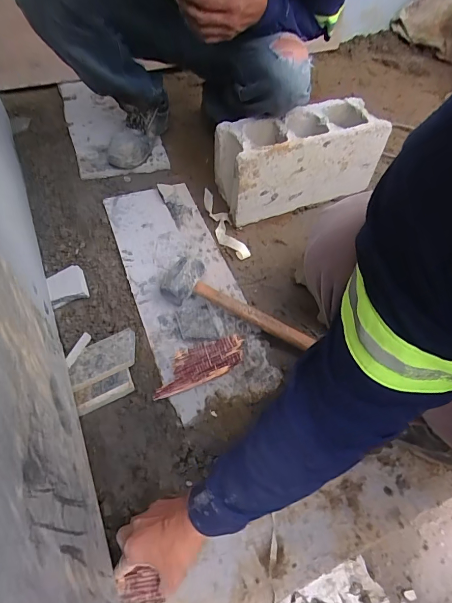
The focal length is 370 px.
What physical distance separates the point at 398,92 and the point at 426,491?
1.424 metres

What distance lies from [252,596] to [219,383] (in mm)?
309

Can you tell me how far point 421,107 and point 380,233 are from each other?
4.716 ft

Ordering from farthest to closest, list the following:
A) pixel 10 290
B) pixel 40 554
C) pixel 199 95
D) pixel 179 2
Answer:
pixel 199 95
pixel 179 2
pixel 10 290
pixel 40 554

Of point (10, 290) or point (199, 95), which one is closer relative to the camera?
point (10, 290)

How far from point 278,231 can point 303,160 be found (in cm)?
17.4

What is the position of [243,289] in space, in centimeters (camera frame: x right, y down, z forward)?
(3.8, -2.7, 81.5)

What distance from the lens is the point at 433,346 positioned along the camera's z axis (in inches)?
8.98

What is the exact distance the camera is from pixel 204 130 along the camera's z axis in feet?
3.898

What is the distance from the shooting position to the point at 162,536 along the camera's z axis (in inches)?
17.28

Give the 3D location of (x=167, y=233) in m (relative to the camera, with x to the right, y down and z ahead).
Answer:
(-0.136, -0.160, 0.859)

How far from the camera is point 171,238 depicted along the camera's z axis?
2.785 ft

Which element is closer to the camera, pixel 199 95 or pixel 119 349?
pixel 119 349

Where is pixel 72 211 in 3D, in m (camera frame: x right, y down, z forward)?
(-0.399, -0.233, 0.952)

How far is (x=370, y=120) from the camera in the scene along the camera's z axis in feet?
2.840

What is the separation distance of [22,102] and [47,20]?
2.215 ft

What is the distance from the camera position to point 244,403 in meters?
0.662

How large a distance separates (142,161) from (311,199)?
473mm

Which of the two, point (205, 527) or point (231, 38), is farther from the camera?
point (231, 38)

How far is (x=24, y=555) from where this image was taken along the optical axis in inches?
11.04

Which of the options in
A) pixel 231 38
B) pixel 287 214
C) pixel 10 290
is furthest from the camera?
pixel 287 214

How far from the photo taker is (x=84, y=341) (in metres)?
0.692

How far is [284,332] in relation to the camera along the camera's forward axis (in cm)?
70.5
